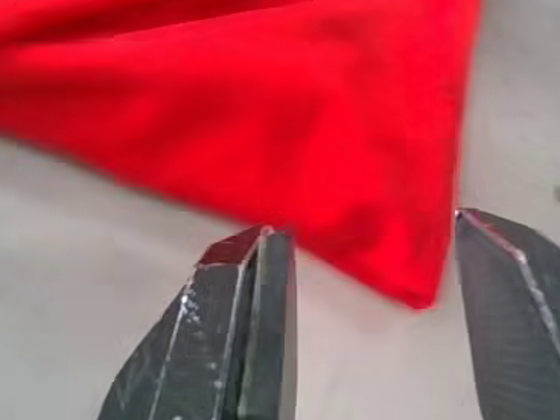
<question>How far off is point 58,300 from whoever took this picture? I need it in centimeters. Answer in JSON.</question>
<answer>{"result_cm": 12.1}</answer>
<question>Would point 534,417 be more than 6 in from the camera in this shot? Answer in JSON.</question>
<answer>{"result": false}</answer>
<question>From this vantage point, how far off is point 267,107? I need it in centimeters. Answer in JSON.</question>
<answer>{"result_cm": 14.4}</answer>
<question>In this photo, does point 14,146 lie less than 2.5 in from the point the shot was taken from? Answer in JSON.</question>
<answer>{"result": false}</answer>
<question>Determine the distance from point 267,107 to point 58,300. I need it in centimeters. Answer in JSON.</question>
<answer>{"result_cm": 6.4}</answer>
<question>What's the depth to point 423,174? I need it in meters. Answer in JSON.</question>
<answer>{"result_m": 0.165}</answer>
